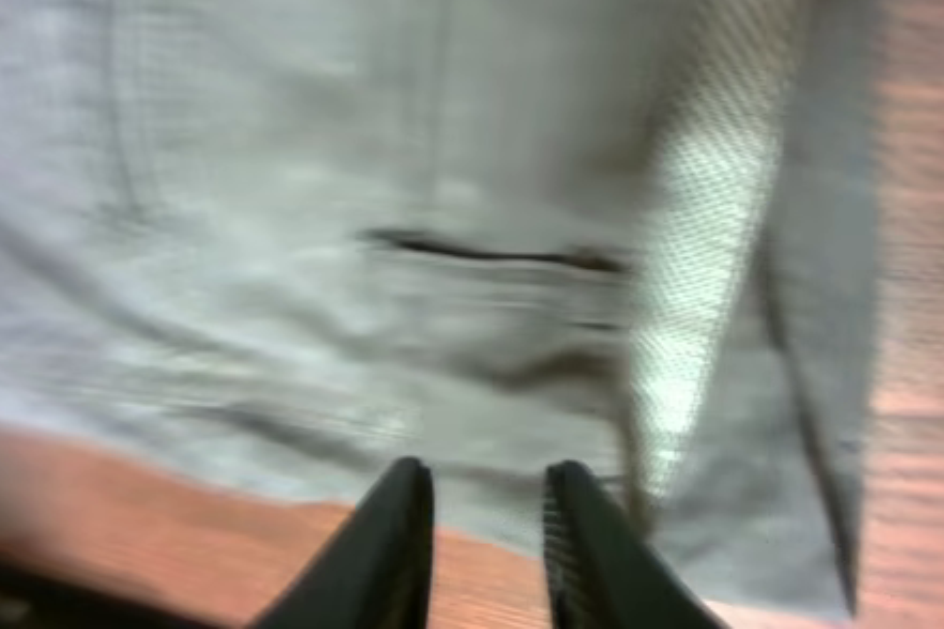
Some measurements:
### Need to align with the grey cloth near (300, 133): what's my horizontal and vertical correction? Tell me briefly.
About 4.6 cm left and 2.4 cm up.

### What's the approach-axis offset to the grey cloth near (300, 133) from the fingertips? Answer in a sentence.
The grey cloth near (300, 133) is 9.4 cm ahead.

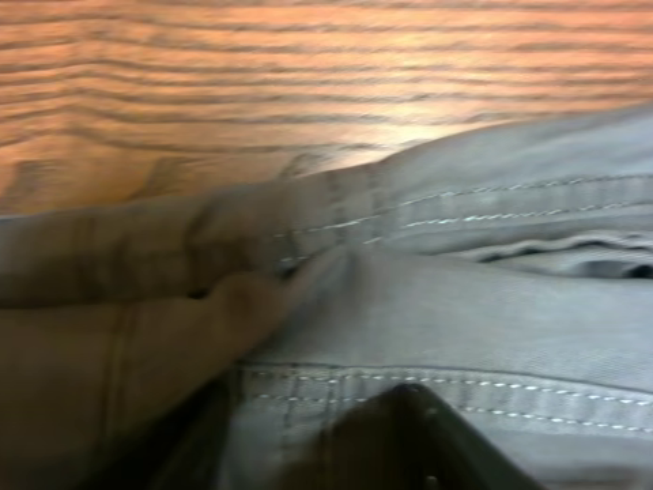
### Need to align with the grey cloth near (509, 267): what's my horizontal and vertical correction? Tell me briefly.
About 4.4 cm right and 2.4 cm up.

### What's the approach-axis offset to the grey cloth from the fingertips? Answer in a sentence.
The grey cloth is 1.7 cm ahead.

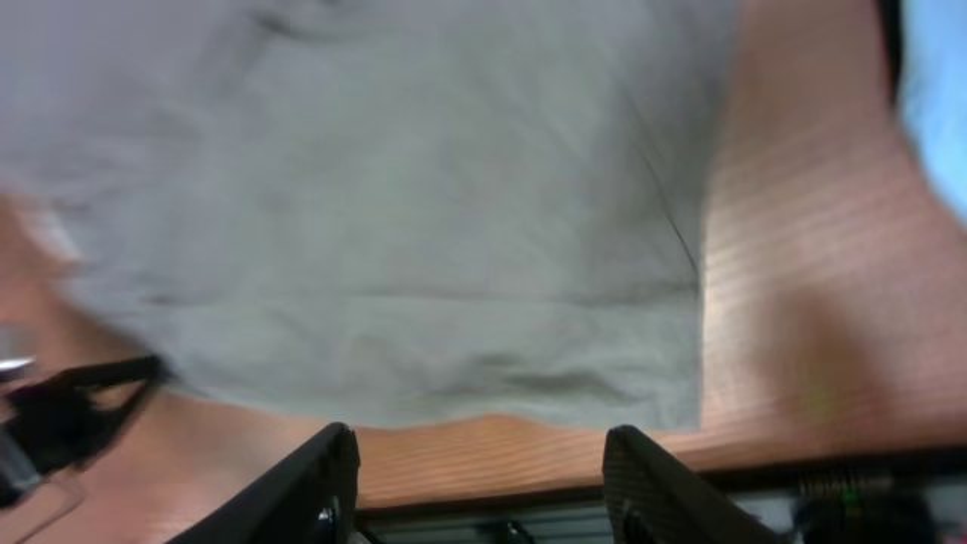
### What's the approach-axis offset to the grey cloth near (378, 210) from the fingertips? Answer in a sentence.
The grey cloth near (378, 210) is 22.6 cm ahead.

